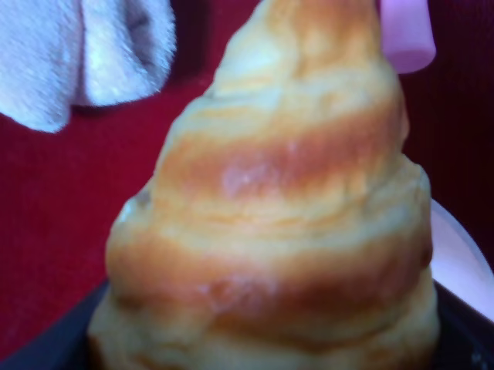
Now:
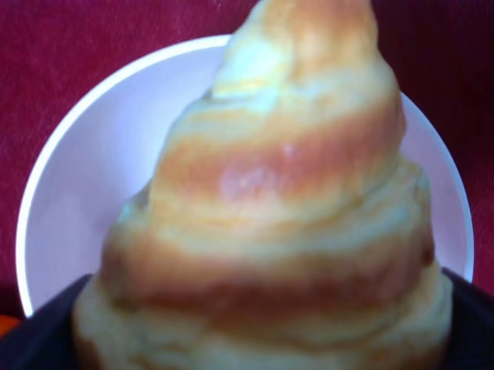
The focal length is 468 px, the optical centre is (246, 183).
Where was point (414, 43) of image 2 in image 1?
[442, 143]
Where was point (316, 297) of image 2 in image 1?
moved
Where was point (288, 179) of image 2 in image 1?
moved
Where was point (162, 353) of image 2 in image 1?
moved
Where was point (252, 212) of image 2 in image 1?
moved
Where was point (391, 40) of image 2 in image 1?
[422, 142]
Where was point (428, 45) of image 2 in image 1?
[456, 144]
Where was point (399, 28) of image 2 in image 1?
[427, 132]
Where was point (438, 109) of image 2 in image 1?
[472, 199]
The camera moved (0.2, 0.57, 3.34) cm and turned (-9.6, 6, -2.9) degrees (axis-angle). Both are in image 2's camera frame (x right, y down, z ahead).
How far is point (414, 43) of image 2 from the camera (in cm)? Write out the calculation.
Same point in image 1: (442, 143)
Lens distortion: small
Without the rotation = (442, 143) rotated by (9.6, -6, 2.9) degrees = (395, 74)
Shift in y = 74 - 43 = 31 px
Pixels from centre = 74 - 183 = -109 px
Depth = (focal length * move down - pixels from centre * move ahead) / shift = (468 * 0.57 - (-109) * 3.34) / 31 = (266.76 - (-364.06)) / 31 = 630.82 / 31 = 20.3 cm
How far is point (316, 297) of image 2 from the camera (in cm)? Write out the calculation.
Same point in image 1: it moved, so can't triangulate
Depth ~ 7.4 cm
